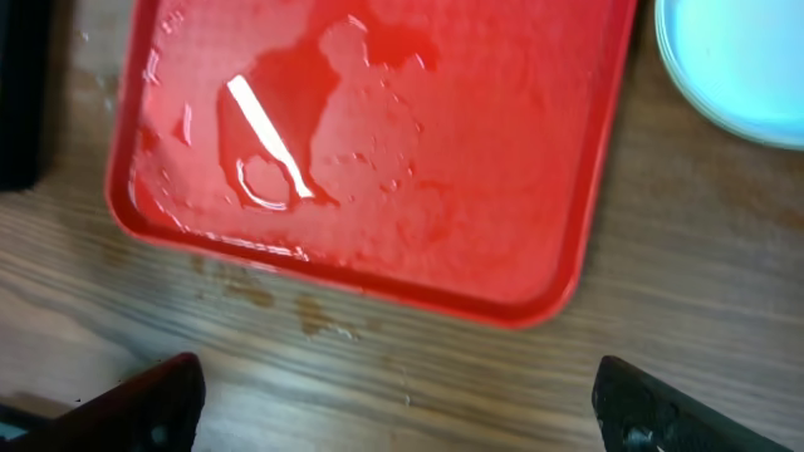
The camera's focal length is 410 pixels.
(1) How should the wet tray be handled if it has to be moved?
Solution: Keep it level, grip the rim firmly
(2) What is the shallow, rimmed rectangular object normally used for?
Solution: Carrying or holding items
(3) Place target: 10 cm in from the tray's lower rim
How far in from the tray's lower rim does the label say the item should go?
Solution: 10 cm
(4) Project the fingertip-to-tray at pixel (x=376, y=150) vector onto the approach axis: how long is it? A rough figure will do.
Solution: about 0.25 meters
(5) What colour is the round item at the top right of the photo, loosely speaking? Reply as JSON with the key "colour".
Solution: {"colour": "white"}
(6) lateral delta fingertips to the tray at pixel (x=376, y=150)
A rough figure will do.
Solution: 0.02 meters left
